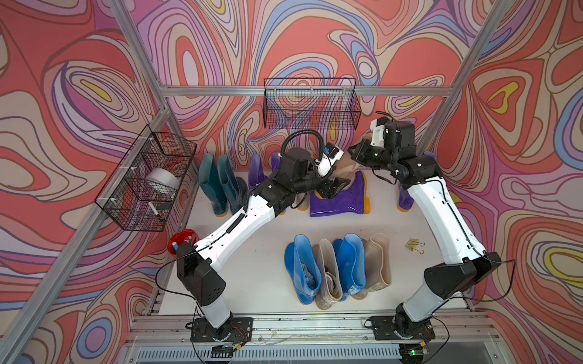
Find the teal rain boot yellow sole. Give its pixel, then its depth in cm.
(211, 185), 83.4 cm
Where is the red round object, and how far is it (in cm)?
(179, 237), 82.3 cm
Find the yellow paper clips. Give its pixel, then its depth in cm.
(410, 245), 93.5 cm
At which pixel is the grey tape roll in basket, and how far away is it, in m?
(159, 178), 0.745 m
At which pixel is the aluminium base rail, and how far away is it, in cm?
(311, 339), 74.0 cm
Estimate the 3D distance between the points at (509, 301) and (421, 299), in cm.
36.6
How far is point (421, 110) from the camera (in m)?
1.000
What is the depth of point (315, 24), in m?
0.772
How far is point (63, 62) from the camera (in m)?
0.541
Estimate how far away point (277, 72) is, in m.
0.883
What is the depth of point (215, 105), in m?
0.976
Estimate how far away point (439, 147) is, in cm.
103.7
